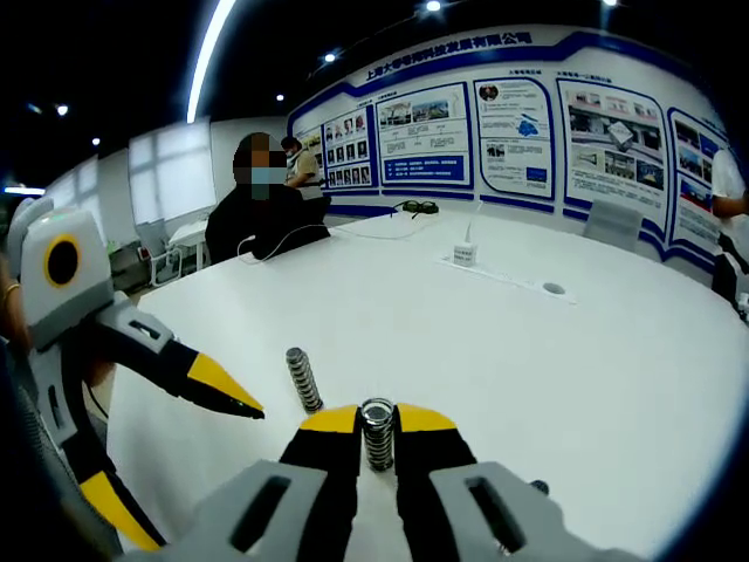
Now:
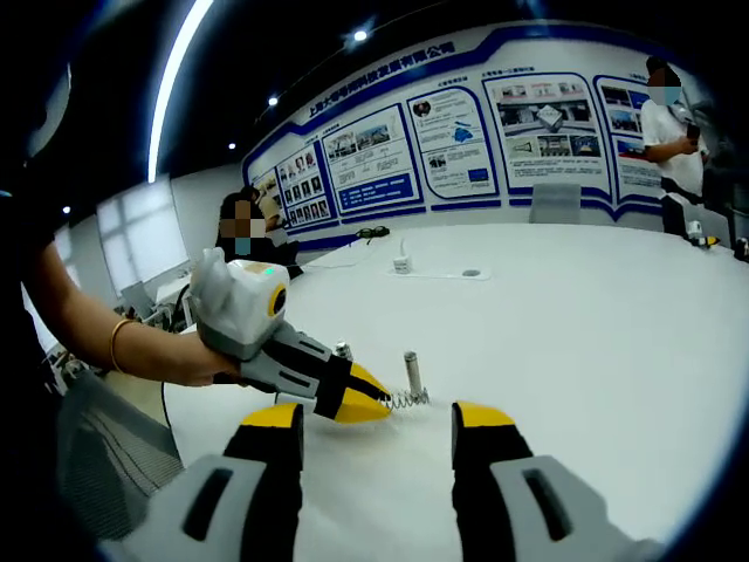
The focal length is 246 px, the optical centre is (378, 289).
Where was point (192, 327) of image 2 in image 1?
[183, 280]
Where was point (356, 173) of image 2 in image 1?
[406, 145]
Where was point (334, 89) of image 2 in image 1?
[396, 56]
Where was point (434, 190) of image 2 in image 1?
[487, 179]
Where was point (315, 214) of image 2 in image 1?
[355, 179]
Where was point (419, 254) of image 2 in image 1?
[480, 245]
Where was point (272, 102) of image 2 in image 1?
[328, 59]
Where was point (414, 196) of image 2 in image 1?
[464, 180]
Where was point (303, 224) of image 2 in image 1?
[341, 187]
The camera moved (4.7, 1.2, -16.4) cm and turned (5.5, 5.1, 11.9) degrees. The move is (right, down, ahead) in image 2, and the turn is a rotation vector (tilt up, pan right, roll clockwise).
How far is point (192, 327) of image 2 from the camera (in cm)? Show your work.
In image 1: (183, 280)
Lens distortion: too large to triangulate
Depth ≈ 60.0 cm
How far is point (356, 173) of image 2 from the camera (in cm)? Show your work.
In image 1: (406, 145)
Lens distortion: too large to triangulate
Depth ≈ 262.9 cm
